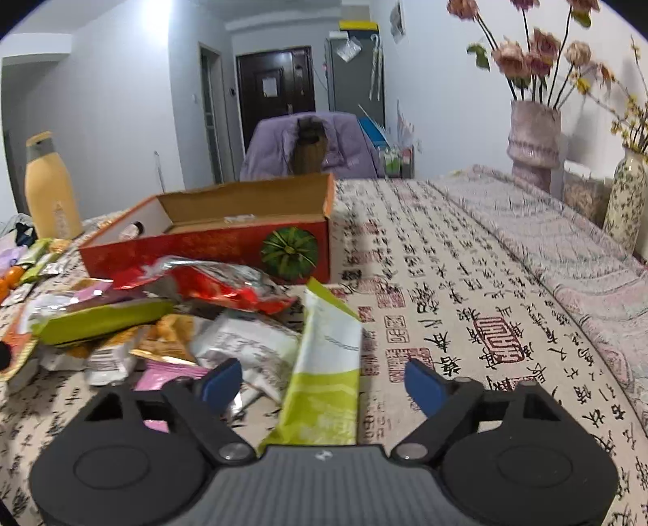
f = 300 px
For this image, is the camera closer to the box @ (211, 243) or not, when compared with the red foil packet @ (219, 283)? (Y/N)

N.

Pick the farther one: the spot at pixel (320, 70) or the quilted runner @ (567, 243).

The spot at pixel (320, 70).

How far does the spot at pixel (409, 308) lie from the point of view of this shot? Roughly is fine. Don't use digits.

Two hundred sixty-six millimetres.

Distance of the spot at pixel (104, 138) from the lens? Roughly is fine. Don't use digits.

Two thousand one hundred forty-seven millimetres.

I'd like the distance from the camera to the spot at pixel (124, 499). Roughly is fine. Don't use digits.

Thirty-four millimetres.

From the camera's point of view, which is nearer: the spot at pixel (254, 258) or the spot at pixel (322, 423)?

The spot at pixel (322, 423).

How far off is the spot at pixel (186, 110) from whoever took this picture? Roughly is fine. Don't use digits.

Two thousand four hundred millimetres.

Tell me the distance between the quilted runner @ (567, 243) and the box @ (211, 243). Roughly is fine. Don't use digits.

Four hundred ninety millimetres.

